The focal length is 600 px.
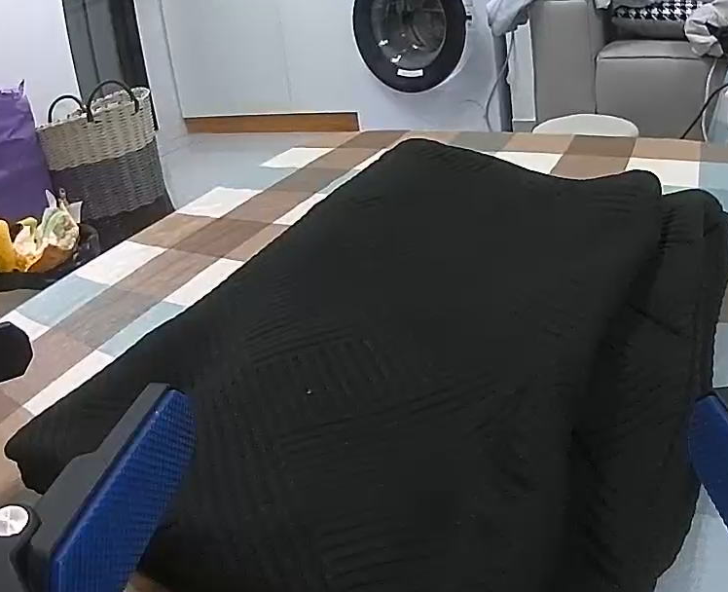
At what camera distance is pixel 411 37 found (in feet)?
7.57

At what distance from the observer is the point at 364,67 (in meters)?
2.52

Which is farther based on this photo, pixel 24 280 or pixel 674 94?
pixel 674 94

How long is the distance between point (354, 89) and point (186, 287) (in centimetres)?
236.2

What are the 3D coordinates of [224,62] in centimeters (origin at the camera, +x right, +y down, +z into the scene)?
(-75.6, -119.0, 289.4)

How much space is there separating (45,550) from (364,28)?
8.150 ft

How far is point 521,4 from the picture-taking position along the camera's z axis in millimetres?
1785

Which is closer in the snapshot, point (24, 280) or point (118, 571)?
point (118, 571)

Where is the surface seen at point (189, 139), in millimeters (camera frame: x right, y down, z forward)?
(-995, -848, 3171)

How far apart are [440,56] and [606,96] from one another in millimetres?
658

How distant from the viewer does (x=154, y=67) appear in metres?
2.99

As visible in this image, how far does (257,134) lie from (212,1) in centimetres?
74.9

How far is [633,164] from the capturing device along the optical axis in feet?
1.68

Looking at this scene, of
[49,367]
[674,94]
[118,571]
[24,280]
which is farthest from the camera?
[674,94]

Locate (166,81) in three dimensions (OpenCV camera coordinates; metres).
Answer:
(-1.135, -1.165, 3.073)

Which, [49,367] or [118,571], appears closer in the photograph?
[118,571]

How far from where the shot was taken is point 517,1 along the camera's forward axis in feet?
5.85

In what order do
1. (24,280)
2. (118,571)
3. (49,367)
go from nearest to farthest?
1. (118,571)
2. (49,367)
3. (24,280)

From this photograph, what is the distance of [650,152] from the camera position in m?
0.53

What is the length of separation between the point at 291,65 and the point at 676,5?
1.77 m

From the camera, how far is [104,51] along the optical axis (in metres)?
2.75

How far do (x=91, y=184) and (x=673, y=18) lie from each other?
1.97 meters

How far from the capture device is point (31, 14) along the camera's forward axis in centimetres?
181.3
